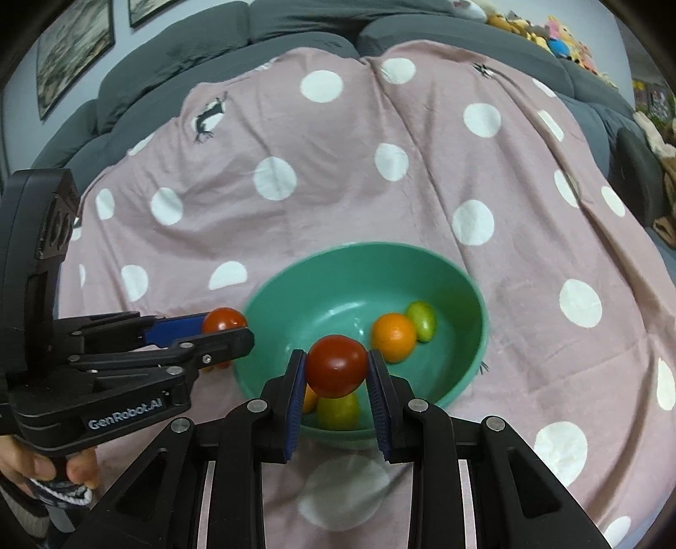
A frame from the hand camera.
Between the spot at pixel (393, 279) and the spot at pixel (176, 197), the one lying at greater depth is the spot at pixel (176, 197).
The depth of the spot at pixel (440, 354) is 230 mm.
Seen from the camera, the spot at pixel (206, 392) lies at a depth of 255 mm.
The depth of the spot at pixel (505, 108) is 292 mm.
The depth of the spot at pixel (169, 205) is 365 mm.
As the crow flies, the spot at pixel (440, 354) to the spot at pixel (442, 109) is 383 mm.
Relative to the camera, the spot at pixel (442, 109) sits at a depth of 330 mm.
